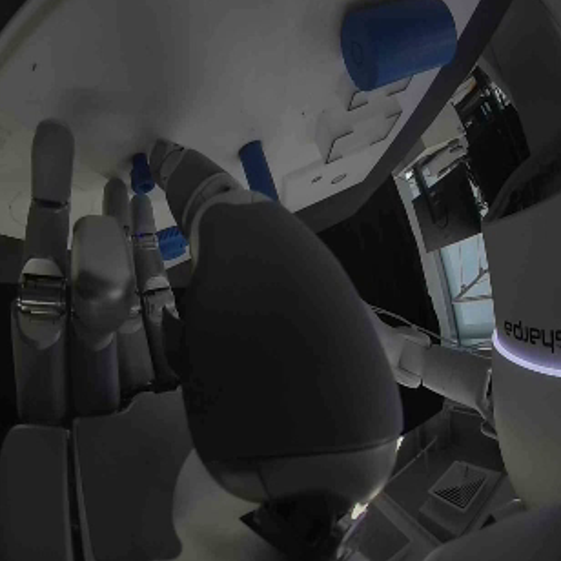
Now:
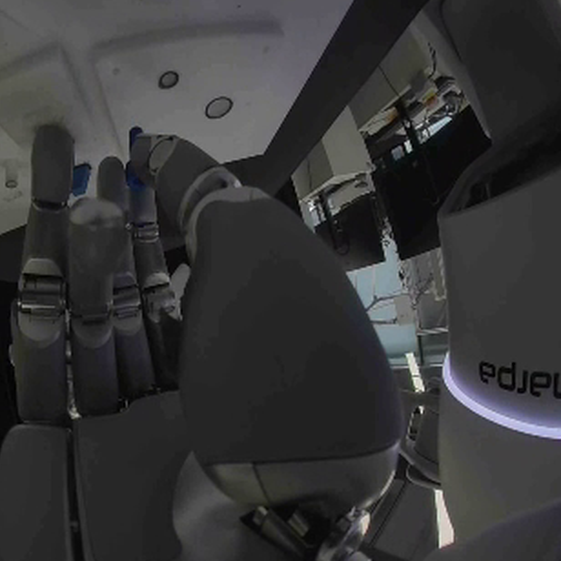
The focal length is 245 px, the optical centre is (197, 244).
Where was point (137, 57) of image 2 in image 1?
[305, 177]
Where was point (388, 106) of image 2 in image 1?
[467, 77]
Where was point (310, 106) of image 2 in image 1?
[392, 151]
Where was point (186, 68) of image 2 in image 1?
[326, 172]
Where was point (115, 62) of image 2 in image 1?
[295, 181]
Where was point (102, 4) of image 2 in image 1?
[293, 163]
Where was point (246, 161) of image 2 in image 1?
[352, 187]
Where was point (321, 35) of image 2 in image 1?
[395, 129]
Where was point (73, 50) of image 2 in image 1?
[275, 178]
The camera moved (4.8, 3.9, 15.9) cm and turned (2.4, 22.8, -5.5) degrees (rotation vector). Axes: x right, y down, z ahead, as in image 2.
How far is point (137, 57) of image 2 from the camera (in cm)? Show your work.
In image 1: (305, 177)
Lens distortion: too large to triangulate
Depth ≈ 11.4 cm
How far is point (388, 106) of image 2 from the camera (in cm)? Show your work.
In image 1: (467, 77)
Lens distortion: too large to triangulate
Depth ≈ 73.8 cm
